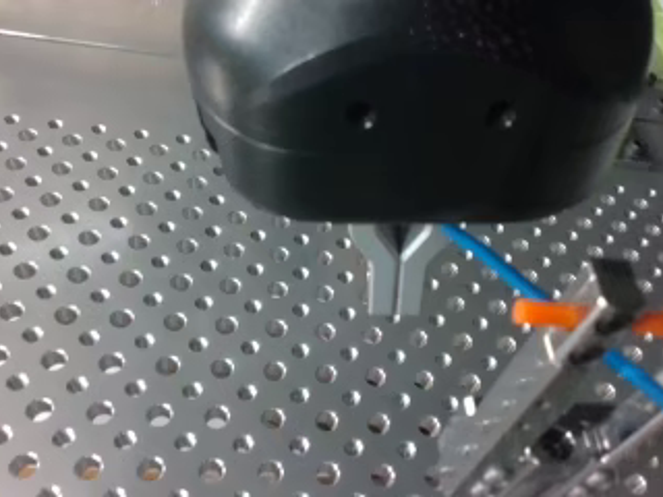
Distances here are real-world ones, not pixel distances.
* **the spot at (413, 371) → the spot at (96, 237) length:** 15 cm
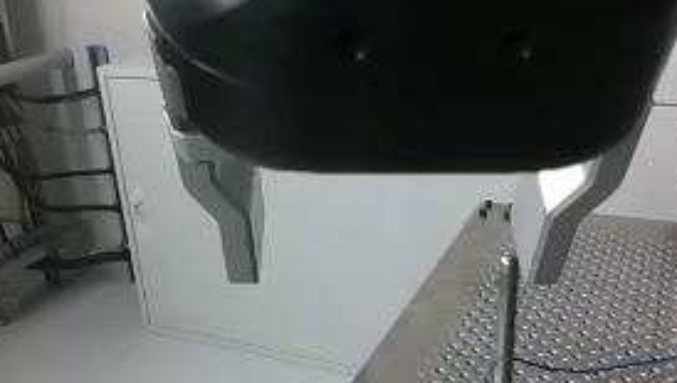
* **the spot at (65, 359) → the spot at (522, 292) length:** 147 cm
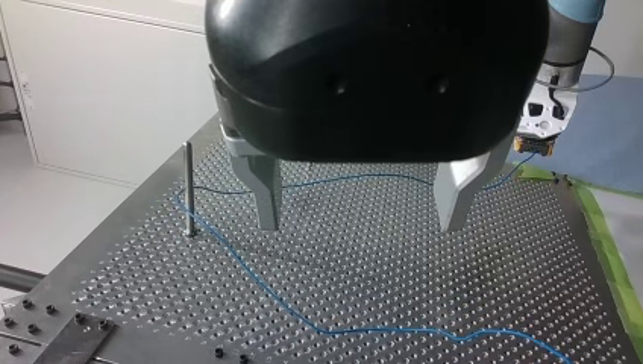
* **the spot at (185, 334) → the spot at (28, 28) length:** 157 cm
